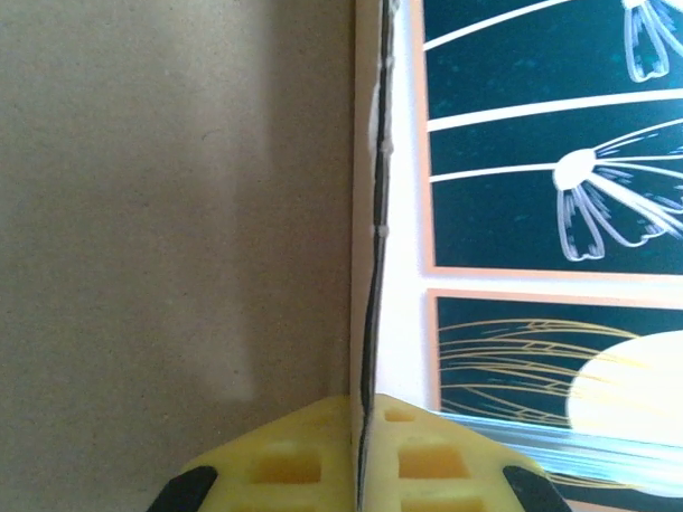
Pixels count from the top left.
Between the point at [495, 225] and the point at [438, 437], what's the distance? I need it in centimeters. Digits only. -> 42.5
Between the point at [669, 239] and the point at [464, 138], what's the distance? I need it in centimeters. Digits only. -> 22.2
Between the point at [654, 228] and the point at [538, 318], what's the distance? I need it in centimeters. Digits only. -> 15.3
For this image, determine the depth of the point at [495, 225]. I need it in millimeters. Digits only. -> 465
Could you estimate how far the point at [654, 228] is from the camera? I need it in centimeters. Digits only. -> 42.0
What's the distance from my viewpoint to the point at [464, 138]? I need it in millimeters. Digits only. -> 426
